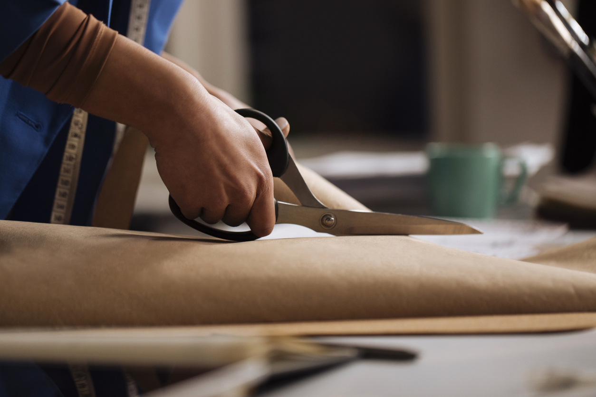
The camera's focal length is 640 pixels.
1. I'm trying to figure out if the scissor blade @ x=367, y=221 or the green ceramic mug is closer to the camera. Which?
scissor blade
2. I'm trying to figure out if the point at x=536, y=302 or the point at x=227, y=126 is closer to the camera. Which?
point at x=536, y=302
3. I'm trying to figure out if the point at x=489, y=332 or the point at x=359, y=221 is closer to the camera. Which?
point at x=489, y=332
4. What distance separates the scissor blade @ x=367, y=221 from the green ceramic mug @ x=469, y=180 (meters)? Leave out the unit.
0.373
